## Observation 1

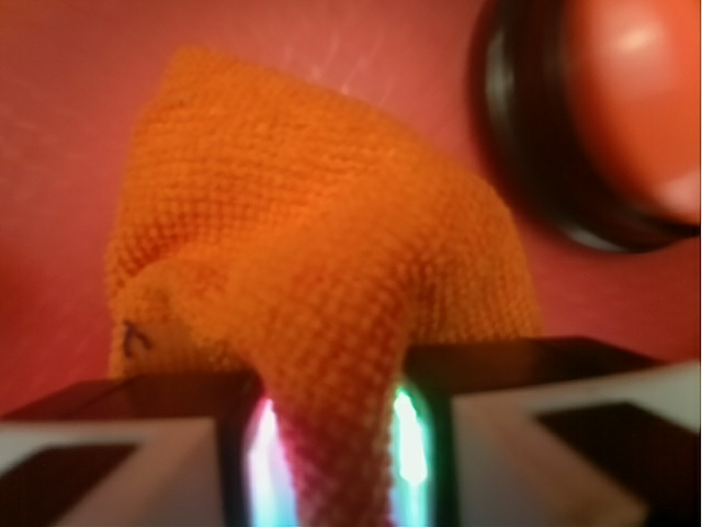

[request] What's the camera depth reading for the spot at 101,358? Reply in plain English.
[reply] Looks like 9.4 cm.
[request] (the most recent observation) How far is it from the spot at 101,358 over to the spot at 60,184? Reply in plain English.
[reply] 4.7 cm or so.
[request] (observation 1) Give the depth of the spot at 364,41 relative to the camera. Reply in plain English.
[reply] That's 8.8 cm.
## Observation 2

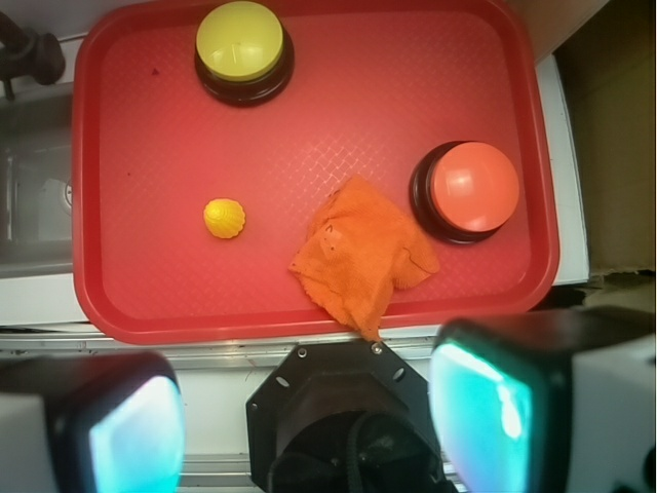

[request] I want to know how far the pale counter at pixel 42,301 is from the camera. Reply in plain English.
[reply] Its depth is about 29.0 cm.
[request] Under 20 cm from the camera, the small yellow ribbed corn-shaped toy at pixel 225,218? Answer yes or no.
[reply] no
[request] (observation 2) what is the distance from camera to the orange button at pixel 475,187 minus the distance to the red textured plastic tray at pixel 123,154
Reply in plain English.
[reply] Roughly -4.2 cm.
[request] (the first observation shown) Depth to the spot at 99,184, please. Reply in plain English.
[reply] About 9.0 cm from the camera.
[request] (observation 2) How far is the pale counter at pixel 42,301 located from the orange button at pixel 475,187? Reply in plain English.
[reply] approx 38.2 cm
